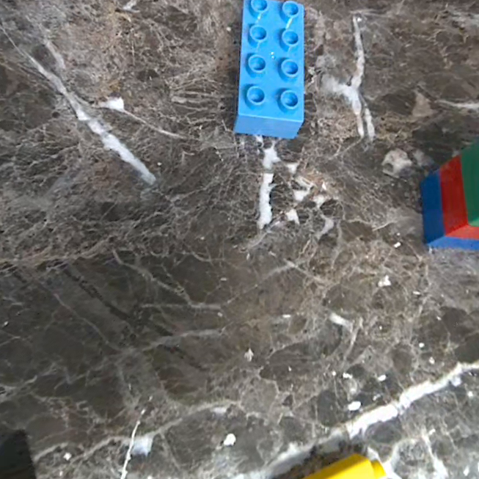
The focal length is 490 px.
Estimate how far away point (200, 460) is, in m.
0.20
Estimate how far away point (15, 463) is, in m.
0.09
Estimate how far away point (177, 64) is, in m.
0.25
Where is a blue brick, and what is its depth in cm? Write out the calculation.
Position in the image: (271, 28)
Edges: (268, 136), (278, 0)
Apparent size = sqrt((278 - 268)**2 + (136 - 0)**2) = 136 px
Physical size ~ 6.7 cm
Distance = focal length * physical size / apparent size = 490 * 6.7 / 136 = 24.1 cm
